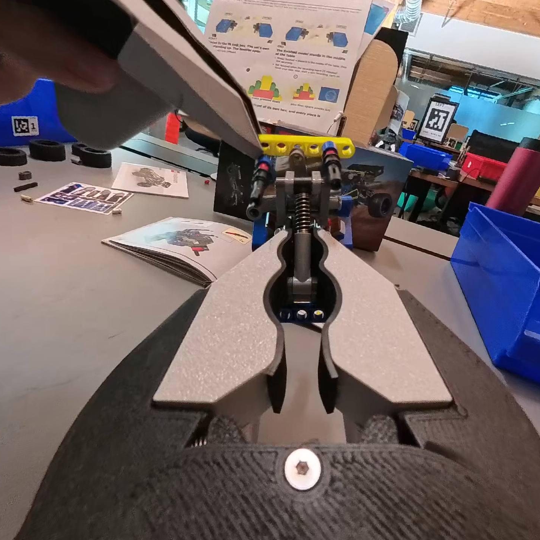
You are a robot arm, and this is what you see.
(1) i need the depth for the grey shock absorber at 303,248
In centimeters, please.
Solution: 12.8
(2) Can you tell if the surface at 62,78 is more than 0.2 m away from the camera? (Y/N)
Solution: N
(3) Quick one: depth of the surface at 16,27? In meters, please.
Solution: 0.095
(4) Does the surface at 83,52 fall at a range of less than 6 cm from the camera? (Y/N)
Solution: N
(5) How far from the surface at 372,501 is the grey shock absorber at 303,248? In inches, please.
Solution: 3.7
